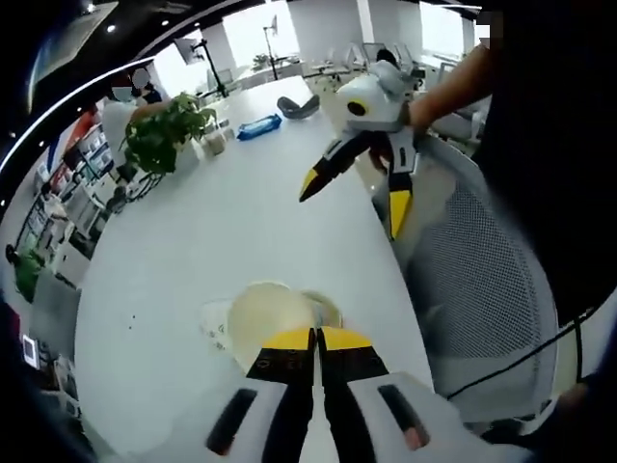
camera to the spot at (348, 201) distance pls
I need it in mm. Approx. 412 mm.
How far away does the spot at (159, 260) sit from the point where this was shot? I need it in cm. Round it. Approx. 41 cm.
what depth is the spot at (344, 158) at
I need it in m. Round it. Approx. 0.27 m.
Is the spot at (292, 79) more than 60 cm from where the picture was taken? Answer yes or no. Yes.
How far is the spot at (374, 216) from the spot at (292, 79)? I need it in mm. Approx. 1572 mm.
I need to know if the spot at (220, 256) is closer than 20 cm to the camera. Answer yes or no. No.
